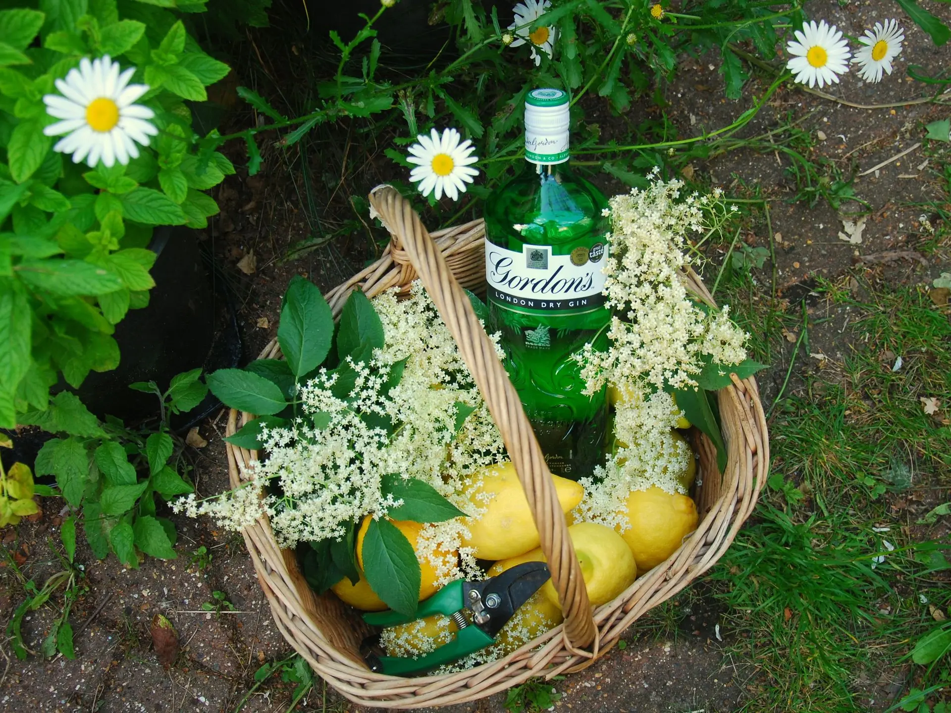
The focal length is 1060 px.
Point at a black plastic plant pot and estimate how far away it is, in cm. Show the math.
Position in the image: (168, 332)
Edges: (125, 420), (197, 236)
Size in pixels = sqrt((197 - 125)^2 + (420 - 236)^2) = 198 px
Physical size: about 15.5 cm
Depth = focal length * physical size / size in pixels = 1060 * 15.5 / 198 = 83.0 cm
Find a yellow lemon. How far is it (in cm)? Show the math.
Position in the image: (594, 564)
Edges: (493, 566), (635, 564)
Size in pixels = sqrt((635 - 493)^2 + (566 - 564)^2) = 142 px
Physical size: about 9.8 cm
Depth = focal length * physical size / size in pixels = 1060 * 9.8 / 142 = 73.2 cm
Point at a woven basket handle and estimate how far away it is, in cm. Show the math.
Position in the image: (499, 406)
Edges: (385, 185), (594, 634)
Size in pixels = sqrt((594 - 385)^2 + (634 - 185)^2) = 495 px
Physical size: about 29.3 cm
Depth = focal length * physical size / size in pixels = 1060 * 29.3 / 495 = 62.7 cm
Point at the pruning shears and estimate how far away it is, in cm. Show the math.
Position in the image: (465, 613)
Edges: (366, 663), (551, 573)
Size in pixels = sqrt((551 - 366)^2 + (663 - 573)^2) = 206 px
Physical size: about 13.9 cm
Depth = focal length * physical size / size in pixels = 1060 * 13.9 / 206 = 71.5 cm
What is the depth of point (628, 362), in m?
0.70
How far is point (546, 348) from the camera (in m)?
0.76
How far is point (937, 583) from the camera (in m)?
0.92
